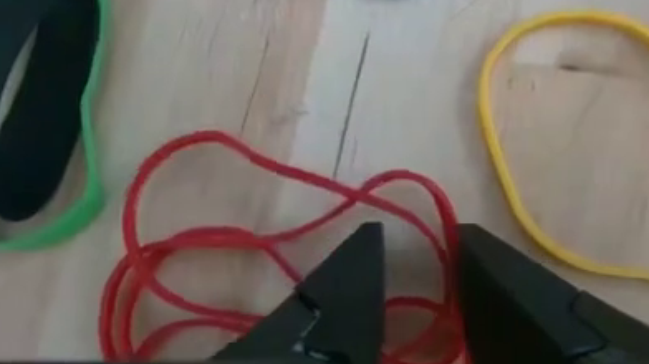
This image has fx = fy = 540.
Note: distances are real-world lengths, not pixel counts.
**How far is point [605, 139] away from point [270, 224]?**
roughly 0.074m

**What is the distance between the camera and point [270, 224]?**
roughly 0.118m

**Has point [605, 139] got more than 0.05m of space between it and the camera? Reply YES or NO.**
YES

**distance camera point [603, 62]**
roughly 0.113m

